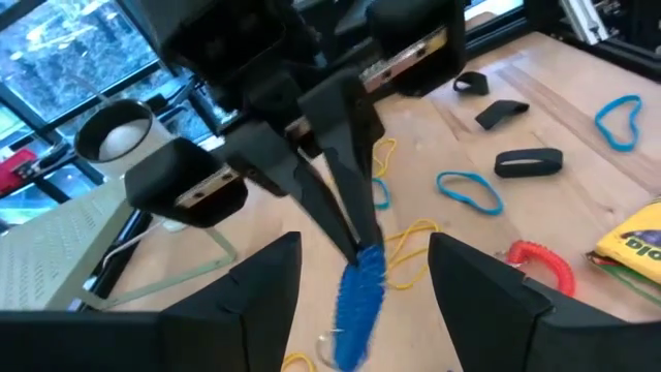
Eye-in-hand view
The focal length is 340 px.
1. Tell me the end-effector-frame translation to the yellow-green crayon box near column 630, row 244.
18.5 centimeters right, 5.3 centimeters down and 9.7 centimeters forward
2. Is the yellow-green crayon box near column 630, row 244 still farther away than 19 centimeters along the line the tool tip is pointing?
no
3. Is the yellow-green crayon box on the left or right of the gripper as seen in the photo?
right
